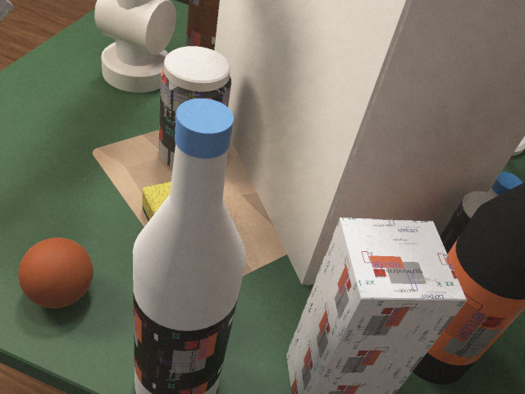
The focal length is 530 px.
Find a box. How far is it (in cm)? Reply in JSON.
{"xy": [373, 308], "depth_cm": 34.3}
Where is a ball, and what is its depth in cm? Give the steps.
Pixel: (56, 272)
Edges: (29, 298), (81, 246)
Span in the image = √((81 - 29)² + (298 - 246)²) = 74 px
Physical span ≈ 6.4 cm
Distance from the camera = focal length · physical span / span in the image = 530 · 6.4 / 74 = 45.8 cm
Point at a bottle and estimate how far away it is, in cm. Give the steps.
Pixel: (188, 263)
Edges: (134, 246), (244, 246)
Span in the image = 244 - 134 = 110 px
Physical span ≈ 7.2 cm
Distance from the camera = focal length · physical span / span in the image = 530 · 7.2 / 110 = 34.7 cm
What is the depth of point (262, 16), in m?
0.58
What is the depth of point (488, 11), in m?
0.39
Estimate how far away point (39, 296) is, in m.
0.48
